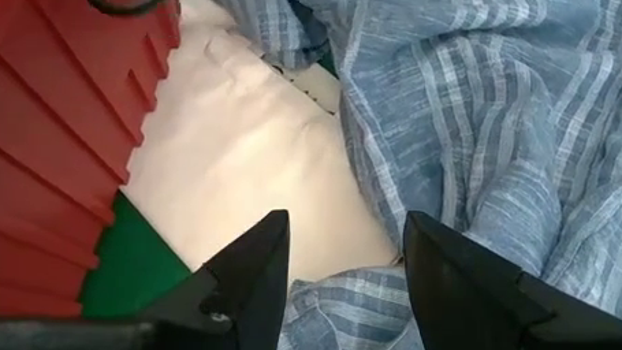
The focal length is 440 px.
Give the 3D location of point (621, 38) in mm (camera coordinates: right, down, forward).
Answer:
(254, -112, 365)

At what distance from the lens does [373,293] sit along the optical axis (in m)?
0.263

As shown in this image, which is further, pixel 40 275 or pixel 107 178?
pixel 107 178

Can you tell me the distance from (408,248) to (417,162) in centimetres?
23.4

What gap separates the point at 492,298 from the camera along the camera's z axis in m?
0.066

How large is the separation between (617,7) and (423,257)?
0.401 m

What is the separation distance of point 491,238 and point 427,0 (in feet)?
0.625

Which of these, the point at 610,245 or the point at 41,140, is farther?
the point at 610,245

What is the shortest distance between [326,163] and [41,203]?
191 mm

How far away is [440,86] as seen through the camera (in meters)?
0.336

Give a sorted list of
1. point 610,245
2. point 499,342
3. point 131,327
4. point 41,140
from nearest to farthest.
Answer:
point 131,327, point 499,342, point 41,140, point 610,245

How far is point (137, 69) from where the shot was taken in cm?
30.8

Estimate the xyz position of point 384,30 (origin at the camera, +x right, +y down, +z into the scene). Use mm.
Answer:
(53, -105, 318)

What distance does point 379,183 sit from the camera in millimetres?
295

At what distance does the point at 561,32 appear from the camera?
35.1 cm

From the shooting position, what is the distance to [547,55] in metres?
0.346

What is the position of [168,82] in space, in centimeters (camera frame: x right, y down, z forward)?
(-12.0, -7.8, 36.5)

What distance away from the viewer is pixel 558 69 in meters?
0.346

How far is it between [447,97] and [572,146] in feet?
0.319

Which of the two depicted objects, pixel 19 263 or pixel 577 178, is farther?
pixel 577 178

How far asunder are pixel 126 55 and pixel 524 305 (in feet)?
0.942

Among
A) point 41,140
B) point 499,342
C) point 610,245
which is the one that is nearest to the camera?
point 499,342

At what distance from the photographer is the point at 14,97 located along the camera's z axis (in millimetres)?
185
